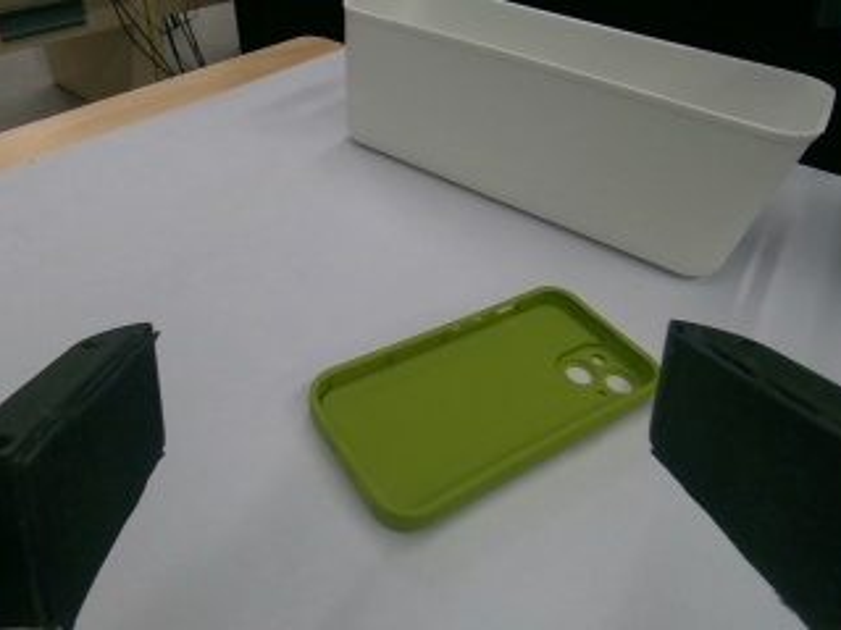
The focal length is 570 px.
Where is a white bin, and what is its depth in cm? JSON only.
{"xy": [632, 135], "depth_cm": 29.6}
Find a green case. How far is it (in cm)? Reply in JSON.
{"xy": [461, 402], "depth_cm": 25.2}
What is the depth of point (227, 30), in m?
1.777
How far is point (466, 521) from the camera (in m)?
0.211
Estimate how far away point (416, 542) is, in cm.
20.5
